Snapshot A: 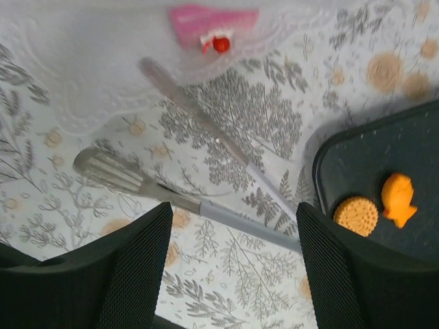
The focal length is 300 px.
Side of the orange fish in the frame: right.
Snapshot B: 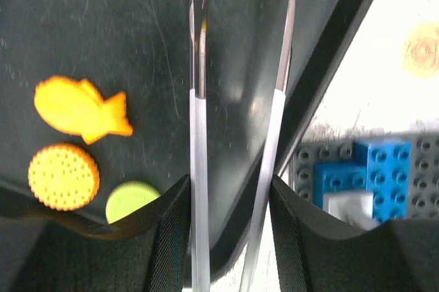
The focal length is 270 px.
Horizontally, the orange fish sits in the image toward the left.
